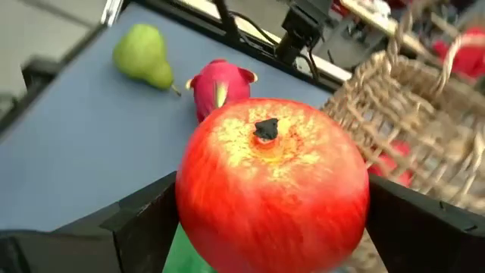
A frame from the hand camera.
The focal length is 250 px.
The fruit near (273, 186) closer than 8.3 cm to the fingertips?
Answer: yes
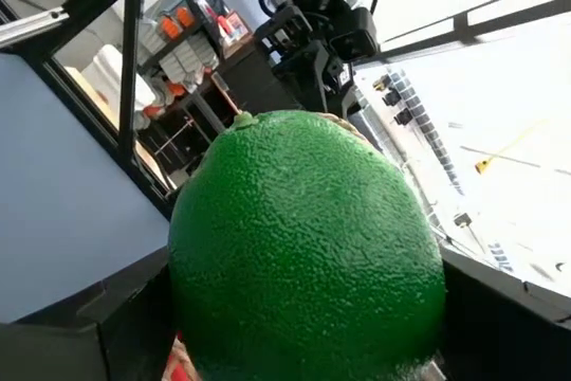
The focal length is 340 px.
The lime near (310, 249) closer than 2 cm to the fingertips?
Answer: no
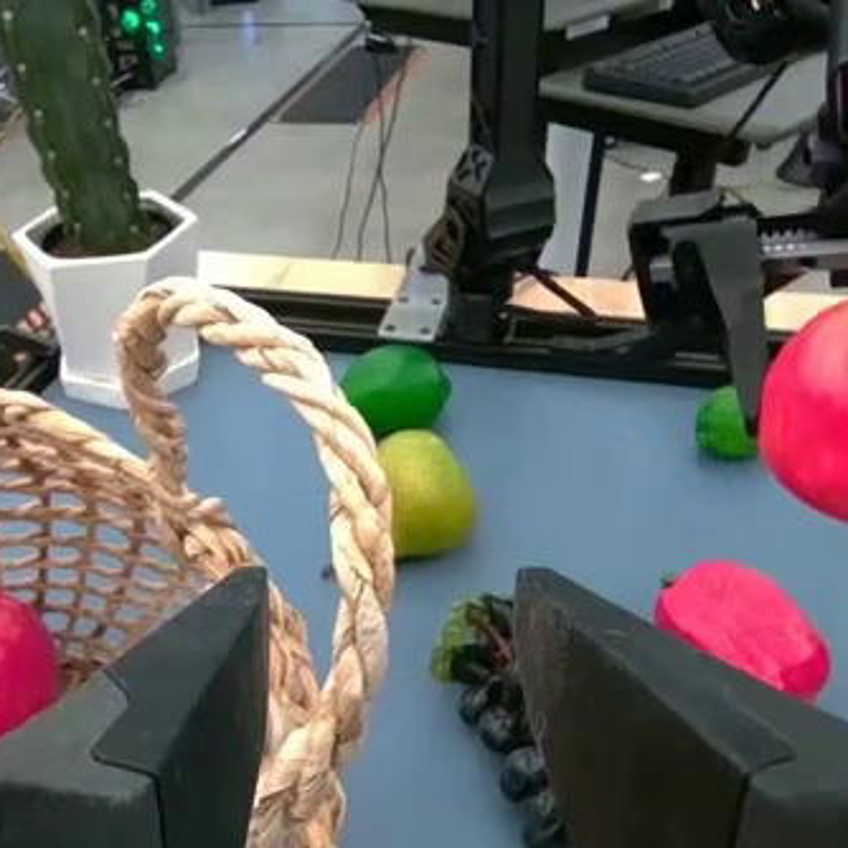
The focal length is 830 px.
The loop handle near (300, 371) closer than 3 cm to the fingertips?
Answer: no
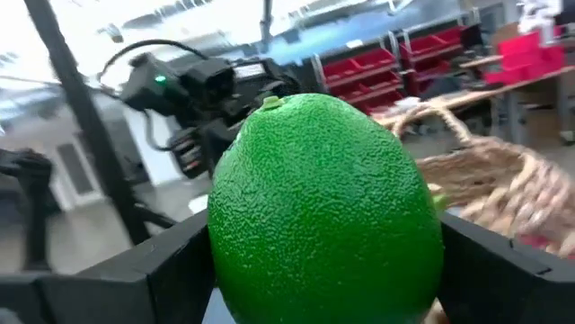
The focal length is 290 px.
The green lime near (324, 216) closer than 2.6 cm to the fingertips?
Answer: no
